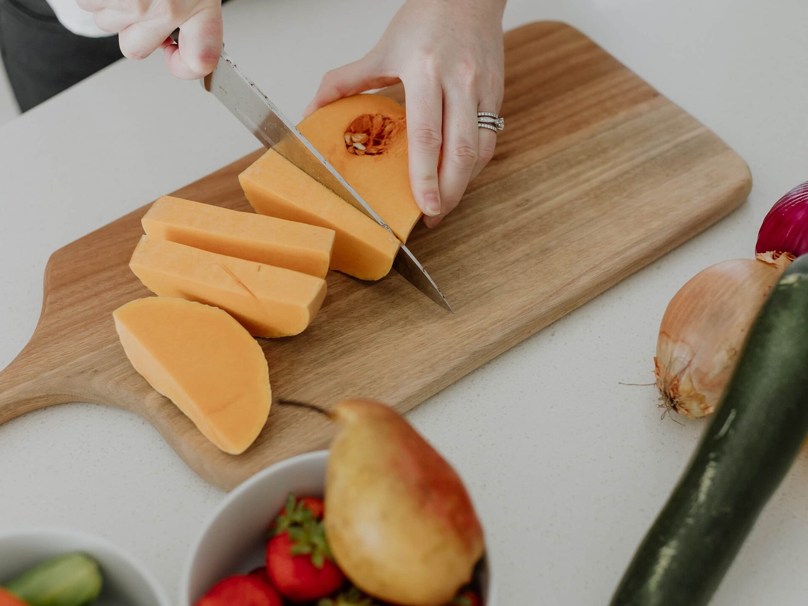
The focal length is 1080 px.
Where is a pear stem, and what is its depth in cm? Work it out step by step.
Pixel: (304, 405)
Edges: (275, 400), (330, 413)
Apparent span = sqrt((330 - 275)**2 + (413 - 400)**2) = 57 px
Actual span ~ 2.3 cm
Depth = focal length * actual span / apparent span = 1080 * 2.3 / 57 = 43.6 cm
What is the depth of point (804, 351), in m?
0.469
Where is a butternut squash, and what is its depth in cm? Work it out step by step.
Pixel: (231, 286)
Edges: (132, 257), (317, 310)
Apparent span = sqrt((317 - 132)**2 + (310 - 257)**2) = 192 px
Actual span ~ 9.8 cm
Depth = focal length * actual span / apparent span = 1080 * 9.8 / 192 = 55.1 cm
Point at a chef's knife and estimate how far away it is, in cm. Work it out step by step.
Pixel: (301, 154)
Edges: (214, 70), (452, 309)
Apparent span = sqrt((452 - 214)**2 + (309 - 70)**2) = 337 px
Actual span ~ 18.2 cm
Depth = focal length * actual span / apparent span = 1080 * 18.2 / 337 = 58.3 cm
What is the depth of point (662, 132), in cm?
67.7
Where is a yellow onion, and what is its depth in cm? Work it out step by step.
Pixel: (710, 330)
Edges: (666, 408), (757, 254)
Apparent span = sqrt((757 - 666)**2 + (408 - 254)**2) = 179 px
Actual span ~ 8.6 cm
Depth = focal length * actual span / apparent span = 1080 * 8.6 / 179 = 51.9 cm
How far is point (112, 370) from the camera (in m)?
0.567
